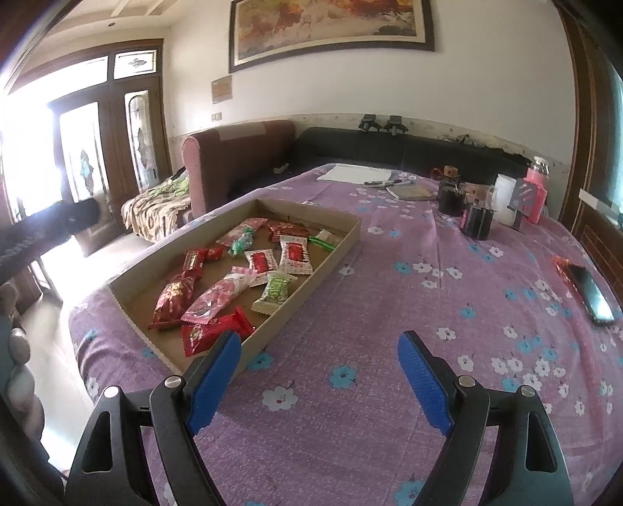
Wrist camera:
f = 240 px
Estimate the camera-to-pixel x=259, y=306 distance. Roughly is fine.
9 in

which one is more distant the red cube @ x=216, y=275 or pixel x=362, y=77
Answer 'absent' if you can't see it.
absent

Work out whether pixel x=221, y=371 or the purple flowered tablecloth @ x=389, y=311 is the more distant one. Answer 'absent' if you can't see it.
The purple flowered tablecloth @ x=389, y=311

